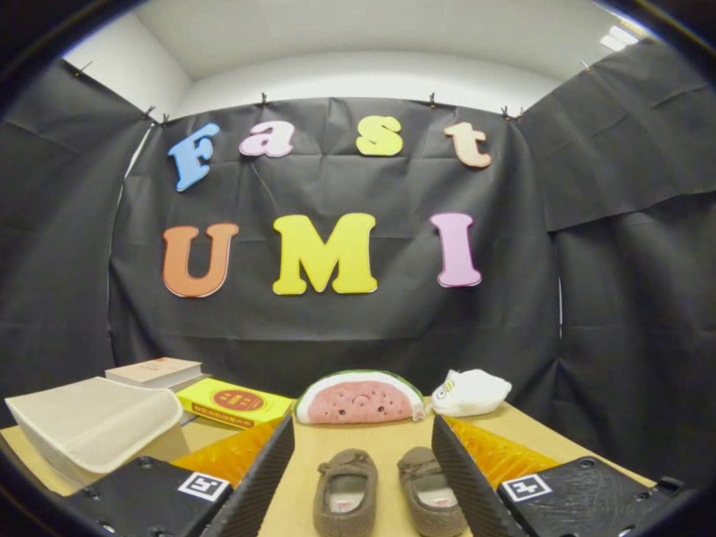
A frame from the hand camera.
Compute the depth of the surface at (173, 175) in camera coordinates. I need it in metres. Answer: 1.036 metres
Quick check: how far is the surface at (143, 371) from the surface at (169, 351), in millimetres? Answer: 340 millimetres
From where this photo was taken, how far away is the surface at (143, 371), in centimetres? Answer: 57.0 centimetres
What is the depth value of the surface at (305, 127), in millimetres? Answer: 1065 millimetres
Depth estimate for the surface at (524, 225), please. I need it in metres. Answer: 0.971 metres
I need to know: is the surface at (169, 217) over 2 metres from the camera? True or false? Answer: false
